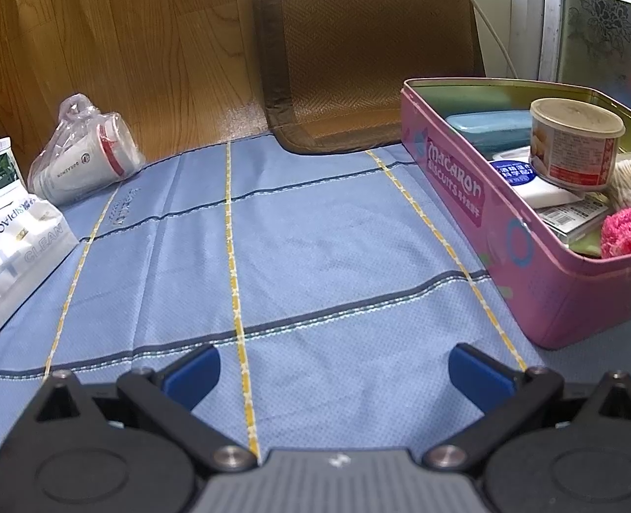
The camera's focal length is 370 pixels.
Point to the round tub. (x=574, y=146)
